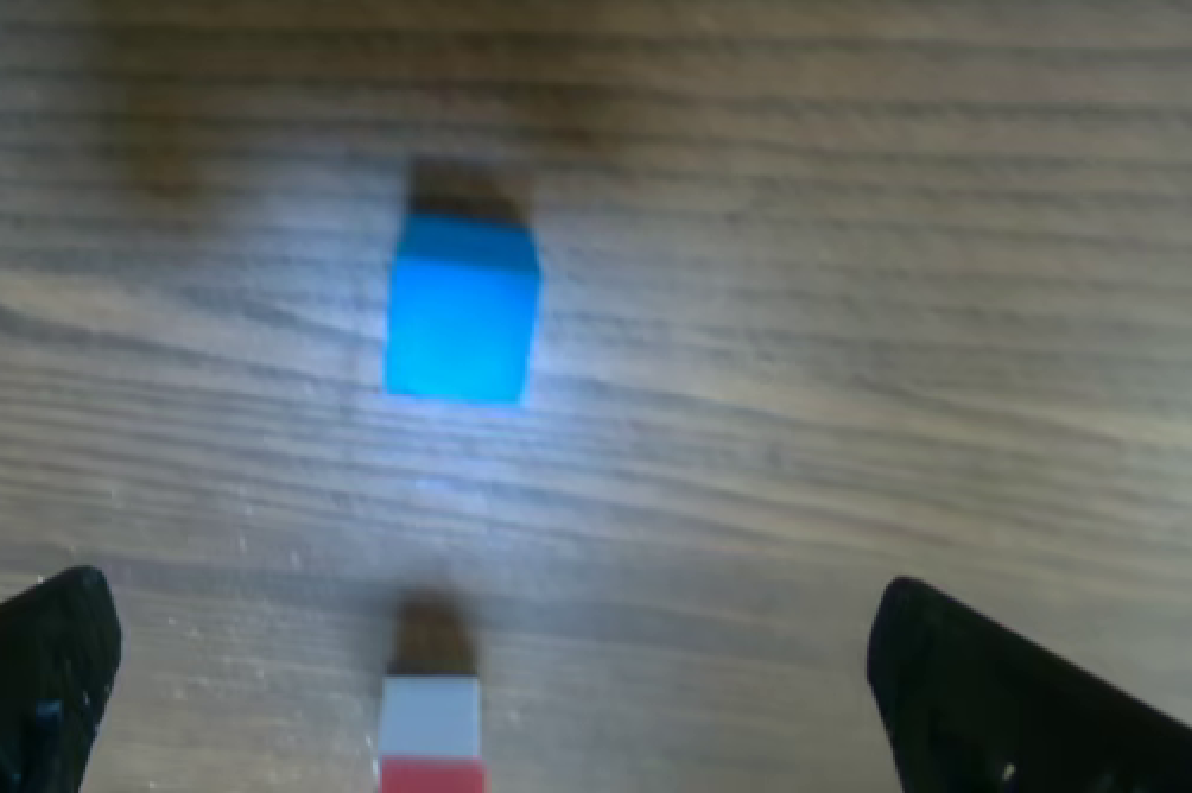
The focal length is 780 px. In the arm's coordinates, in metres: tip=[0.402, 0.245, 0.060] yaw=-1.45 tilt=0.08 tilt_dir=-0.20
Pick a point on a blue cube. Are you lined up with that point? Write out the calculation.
Blue cube: at (461, 309)
Where the gripper would land: (487, 366)
Gap right in the image ≈ -0.005 m
Gap up in the image ≈ 0.022 m
Image right, in the arm's axes = (cos(yaw), sin(yaw)) = (cos(-1.45), sin(-1.45)) = (0.121, -0.993)
Image up, in the arm's axes = (-sin(yaw), cos(yaw)) = (0.993, 0.121)
Move = gap right × image right + gap up × image up = -0.005 × (0.121, -0.993) + 0.022 × (0.993, 0.121) = (0.021, 0.008) m
Goal = tip + move = (0.402, 0.245) + (0.021, 0.008) = (0.423, 0.253) m
Distance to move = √(0.021² + 0.008²) = 0.022 m
Lined up (within 0.02 m)? 0.022 ≥ 0.02, so no
